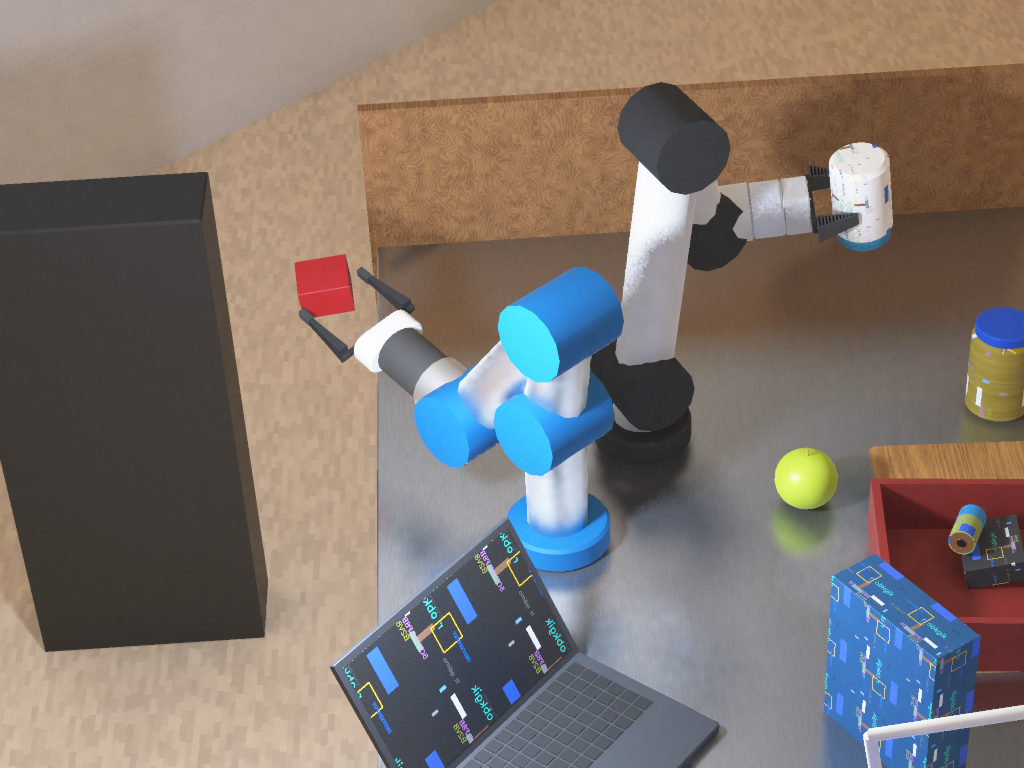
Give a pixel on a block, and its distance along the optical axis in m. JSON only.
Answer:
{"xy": [325, 285], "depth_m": 2.770}

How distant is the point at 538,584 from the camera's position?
2.459 metres

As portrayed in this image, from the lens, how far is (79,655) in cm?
352.3

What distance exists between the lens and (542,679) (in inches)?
96.16

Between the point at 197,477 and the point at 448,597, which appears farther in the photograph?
the point at 197,477

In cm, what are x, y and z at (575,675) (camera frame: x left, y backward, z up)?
(-7.3, -245.3, -33.6)

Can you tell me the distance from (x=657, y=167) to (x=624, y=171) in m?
0.653

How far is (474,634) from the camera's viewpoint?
7.831 feet

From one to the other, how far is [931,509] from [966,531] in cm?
10.2

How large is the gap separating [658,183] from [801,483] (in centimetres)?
41.6

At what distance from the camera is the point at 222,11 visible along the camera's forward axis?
4.759 meters

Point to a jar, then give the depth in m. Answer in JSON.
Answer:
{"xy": [862, 194], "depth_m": 2.704}

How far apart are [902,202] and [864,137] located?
0.134 metres

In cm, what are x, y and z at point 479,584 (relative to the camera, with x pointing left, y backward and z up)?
(3.7, -240.2, -22.6)

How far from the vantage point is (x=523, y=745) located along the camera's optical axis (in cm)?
236.6

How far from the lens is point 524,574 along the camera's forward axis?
8.027 feet

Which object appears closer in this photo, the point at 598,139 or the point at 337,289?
the point at 337,289

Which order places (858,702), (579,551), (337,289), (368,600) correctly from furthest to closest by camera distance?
(368,600)
(337,289)
(579,551)
(858,702)

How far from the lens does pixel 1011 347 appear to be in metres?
2.747
